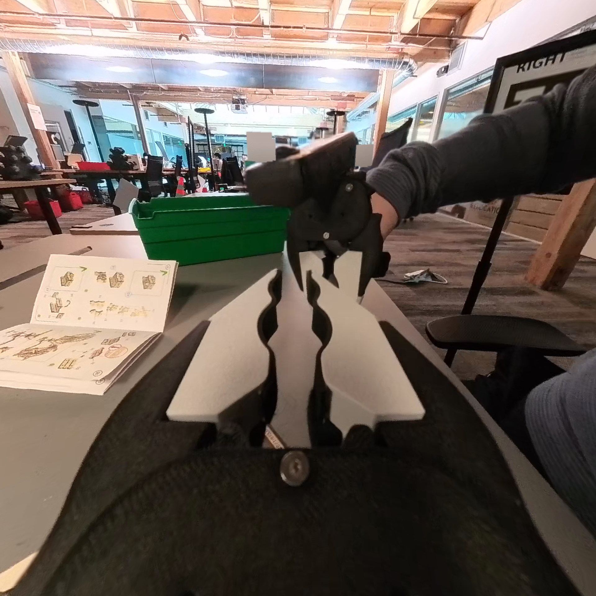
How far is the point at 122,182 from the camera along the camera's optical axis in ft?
12.04

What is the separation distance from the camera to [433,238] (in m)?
3.67

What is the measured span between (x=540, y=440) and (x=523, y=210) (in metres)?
4.75

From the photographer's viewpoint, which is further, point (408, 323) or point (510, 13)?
point (510, 13)

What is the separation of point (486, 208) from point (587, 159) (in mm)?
5391

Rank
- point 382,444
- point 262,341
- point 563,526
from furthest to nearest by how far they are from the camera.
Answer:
point 563,526 → point 262,341 → point 382,444

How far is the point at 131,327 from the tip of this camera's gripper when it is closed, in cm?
24.0

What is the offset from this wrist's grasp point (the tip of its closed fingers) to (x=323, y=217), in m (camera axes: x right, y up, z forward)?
(0.022, 0.056, 0.066)

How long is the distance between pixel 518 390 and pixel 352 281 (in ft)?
0.88

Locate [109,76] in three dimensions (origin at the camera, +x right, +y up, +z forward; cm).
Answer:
(-368.0, 432.2, 487.9)

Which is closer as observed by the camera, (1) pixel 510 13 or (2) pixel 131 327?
(2) pixel 131 327

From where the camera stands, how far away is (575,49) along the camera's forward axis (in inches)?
21.39

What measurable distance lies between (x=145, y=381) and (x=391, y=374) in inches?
2.84

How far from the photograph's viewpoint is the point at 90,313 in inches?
11.56

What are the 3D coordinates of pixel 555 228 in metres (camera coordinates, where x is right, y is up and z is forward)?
(2.032, 0.552, 1.970)

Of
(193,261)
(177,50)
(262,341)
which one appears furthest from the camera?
(177,50)

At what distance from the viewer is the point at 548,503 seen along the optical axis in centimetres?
14.5

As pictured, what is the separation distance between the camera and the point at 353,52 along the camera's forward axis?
4473 millimetres

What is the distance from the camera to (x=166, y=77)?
497.3cm

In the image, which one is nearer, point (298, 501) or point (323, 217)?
point (298, 501)

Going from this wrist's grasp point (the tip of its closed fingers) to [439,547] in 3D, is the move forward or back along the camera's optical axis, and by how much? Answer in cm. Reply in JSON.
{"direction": "back", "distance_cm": 11.1}

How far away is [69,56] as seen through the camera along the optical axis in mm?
4687

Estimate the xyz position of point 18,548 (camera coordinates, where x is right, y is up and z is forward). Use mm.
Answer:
(-139, -124, 124)

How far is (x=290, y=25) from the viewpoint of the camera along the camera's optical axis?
4193mm

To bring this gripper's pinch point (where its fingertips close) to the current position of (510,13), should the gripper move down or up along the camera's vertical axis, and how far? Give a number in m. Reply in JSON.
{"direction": "up", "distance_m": 4.079}

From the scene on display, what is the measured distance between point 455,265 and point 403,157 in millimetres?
2832

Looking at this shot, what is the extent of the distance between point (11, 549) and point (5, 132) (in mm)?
7875
